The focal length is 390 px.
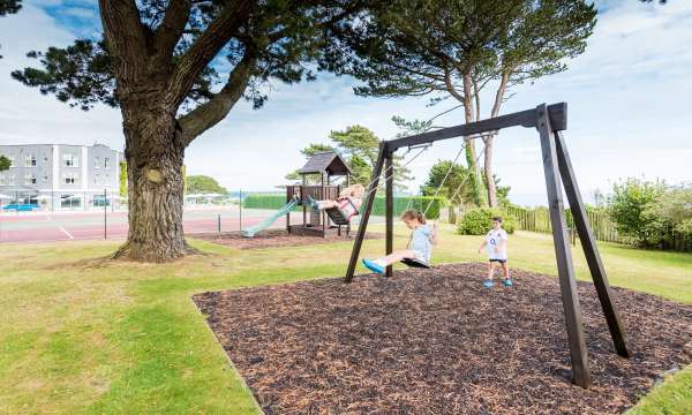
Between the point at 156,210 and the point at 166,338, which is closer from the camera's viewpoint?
the point at 166,338

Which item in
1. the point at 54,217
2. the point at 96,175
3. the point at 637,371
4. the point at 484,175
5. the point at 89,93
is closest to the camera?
the point at 637,371

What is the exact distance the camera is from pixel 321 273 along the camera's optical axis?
8375mm

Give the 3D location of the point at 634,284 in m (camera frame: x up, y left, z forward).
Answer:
(-1.52, -5.71, 7.69)

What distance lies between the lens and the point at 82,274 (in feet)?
26.5

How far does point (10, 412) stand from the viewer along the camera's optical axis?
9.92 ft

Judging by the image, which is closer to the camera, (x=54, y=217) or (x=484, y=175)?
(x=484, y=175)

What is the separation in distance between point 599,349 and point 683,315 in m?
2.38

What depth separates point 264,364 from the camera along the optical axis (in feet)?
12.2

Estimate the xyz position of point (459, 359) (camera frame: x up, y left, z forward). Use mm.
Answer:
(-1504, -1126, 3854)

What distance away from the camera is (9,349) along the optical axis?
168 inches

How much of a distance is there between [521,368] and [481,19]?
55.9 feet

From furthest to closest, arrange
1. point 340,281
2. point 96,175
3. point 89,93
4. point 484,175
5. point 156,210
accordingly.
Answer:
1. point 96,175
2. point 484,175
3. point 89,93
4. point 156,210
5. point 340,281

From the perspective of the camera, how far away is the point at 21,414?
299cm

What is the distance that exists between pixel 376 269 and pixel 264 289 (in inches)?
92.8

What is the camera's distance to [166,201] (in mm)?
9266

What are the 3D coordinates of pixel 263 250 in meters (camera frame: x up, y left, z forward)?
(-1.36, 2.60, 12.24)

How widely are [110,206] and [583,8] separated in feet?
180

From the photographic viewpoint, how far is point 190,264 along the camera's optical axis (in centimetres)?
895

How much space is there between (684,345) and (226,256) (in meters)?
9.42

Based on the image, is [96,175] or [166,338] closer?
[166,338]

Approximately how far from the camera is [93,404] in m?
3.12

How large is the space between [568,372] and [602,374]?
12.4 inches
